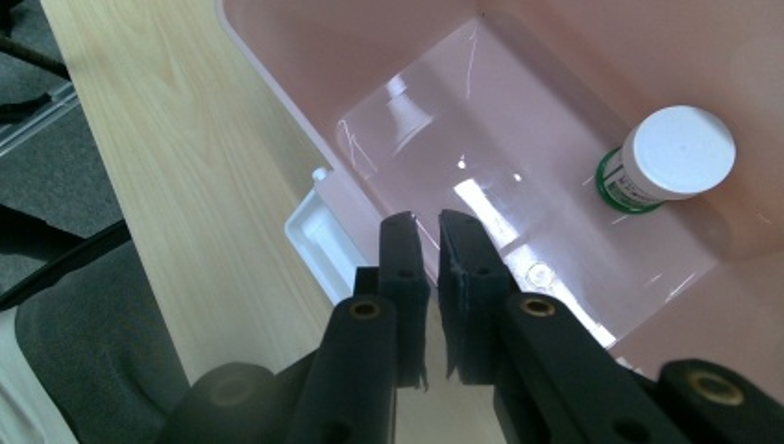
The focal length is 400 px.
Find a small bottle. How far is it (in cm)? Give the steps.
Pixel: (673, 160)
Opposite edges: (643, 120), (682, 198)
Size in the image = √((682 − 643)² + (198 − 120)²) = 87 px
Real size ≈ 3.8 cm
Depth = focal length × real size / size in the image = 400 × 3.8 / 87 = 17.5 cm
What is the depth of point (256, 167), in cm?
27.0
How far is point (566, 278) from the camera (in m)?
0.224
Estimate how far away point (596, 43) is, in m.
0.219
